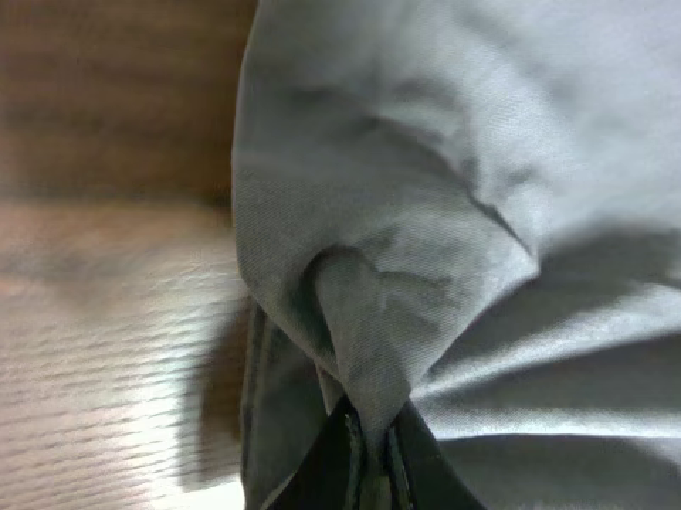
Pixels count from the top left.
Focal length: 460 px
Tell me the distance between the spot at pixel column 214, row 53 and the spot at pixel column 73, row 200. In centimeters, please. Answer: 5.0cm
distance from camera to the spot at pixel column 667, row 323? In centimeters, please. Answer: 18.9cm
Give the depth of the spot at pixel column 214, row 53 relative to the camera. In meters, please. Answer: 0.117m
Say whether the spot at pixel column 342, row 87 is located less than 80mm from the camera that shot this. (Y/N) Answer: N
